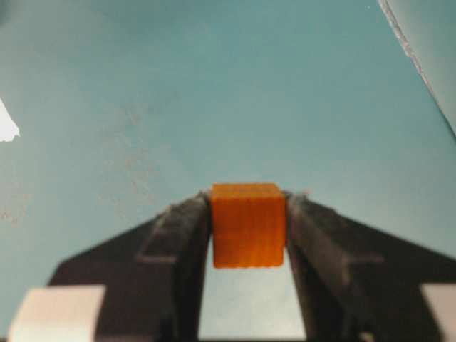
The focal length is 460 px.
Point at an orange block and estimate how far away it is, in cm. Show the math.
Location: (248, 224)
Opposite edges: (248, 183), (248, 267)
Span in the image = 267 − 183 = 84 px
Real span ≈ 2.8 cm
Depth = focal length × real span ÷ span in the image = 460 × 2.8 ÷ 84 = 15.3 cm
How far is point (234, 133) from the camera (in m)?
0.354
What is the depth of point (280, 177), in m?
0.363
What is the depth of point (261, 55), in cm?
34.7
